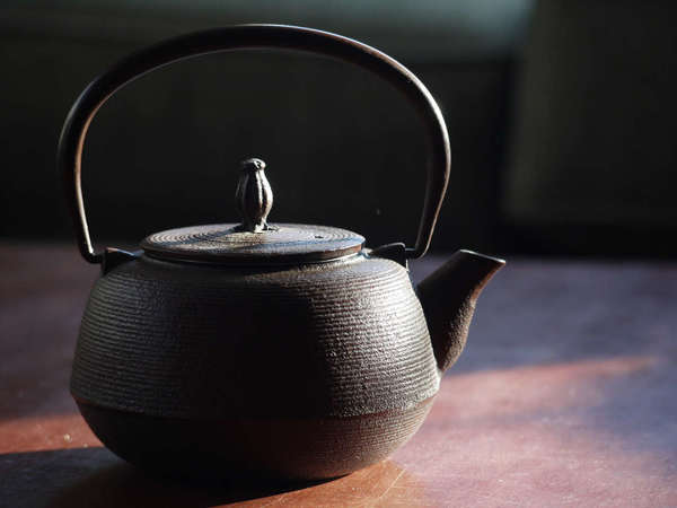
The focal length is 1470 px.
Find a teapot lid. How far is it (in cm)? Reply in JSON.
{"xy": [254, 234], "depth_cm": 62.9}
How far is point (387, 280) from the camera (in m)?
0.624
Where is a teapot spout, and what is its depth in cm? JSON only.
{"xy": [454, 301], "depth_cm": 66.2}
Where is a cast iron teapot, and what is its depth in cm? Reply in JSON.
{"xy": [264, 309], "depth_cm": 58.9}
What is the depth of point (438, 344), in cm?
65.9
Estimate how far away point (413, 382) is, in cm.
61.4
